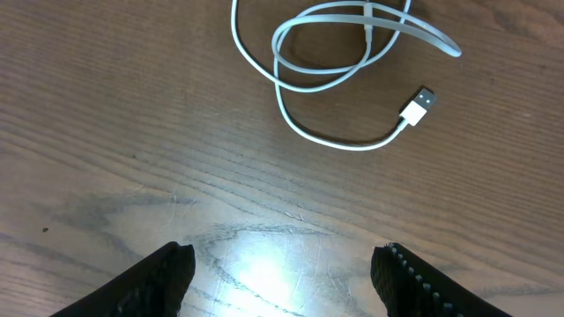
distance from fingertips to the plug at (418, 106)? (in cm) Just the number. 16.6
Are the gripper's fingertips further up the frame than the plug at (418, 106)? no
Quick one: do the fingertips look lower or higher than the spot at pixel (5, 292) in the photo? higher
